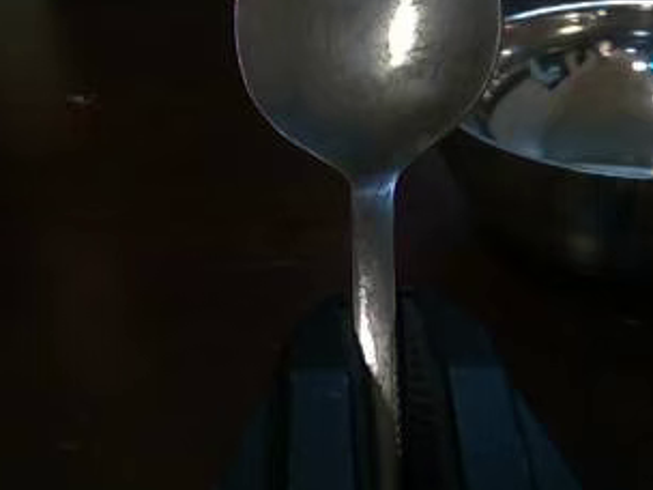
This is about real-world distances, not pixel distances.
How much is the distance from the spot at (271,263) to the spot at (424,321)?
26.3 centimetres.

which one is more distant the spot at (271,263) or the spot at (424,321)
The spot at (271,263).

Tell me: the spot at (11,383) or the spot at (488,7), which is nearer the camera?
The spot at (488,7).

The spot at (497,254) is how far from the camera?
34.8 centimetres.

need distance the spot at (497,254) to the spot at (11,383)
19.1 centimetres.

